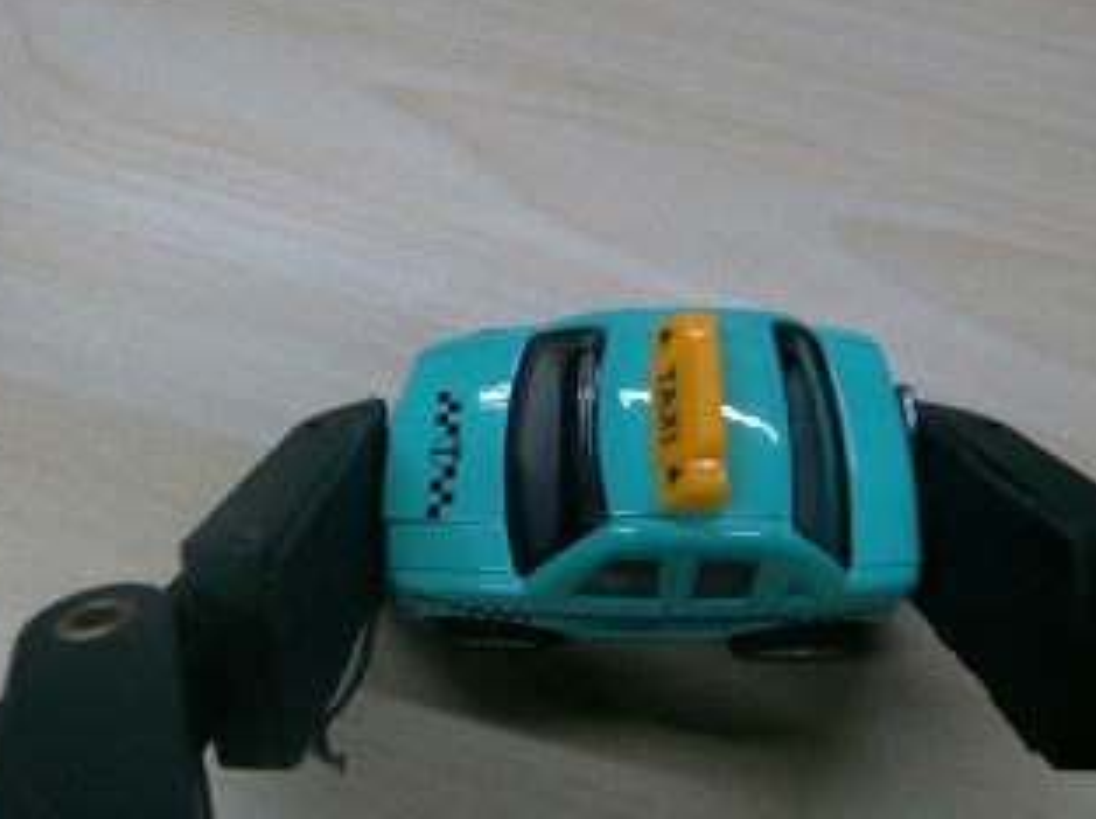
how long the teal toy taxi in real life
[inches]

Estimated 2.1 inches.

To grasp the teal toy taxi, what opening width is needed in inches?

That'd be about 1.3 inches.

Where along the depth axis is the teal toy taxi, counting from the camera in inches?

The teal toy taxi sits about 2.8 inches away.

